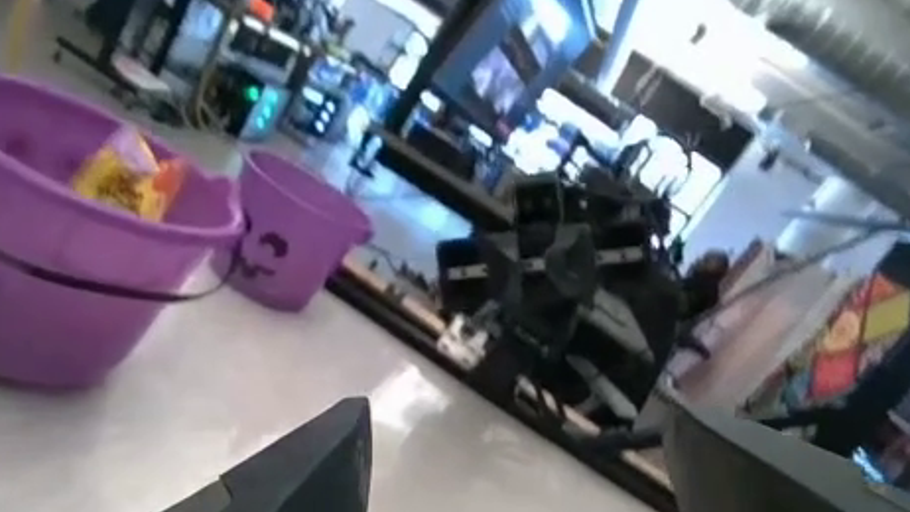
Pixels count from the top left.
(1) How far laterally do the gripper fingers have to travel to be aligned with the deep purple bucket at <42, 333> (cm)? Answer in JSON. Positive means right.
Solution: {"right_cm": -23.2}
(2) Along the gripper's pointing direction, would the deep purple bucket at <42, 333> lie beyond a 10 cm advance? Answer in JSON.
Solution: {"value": true}
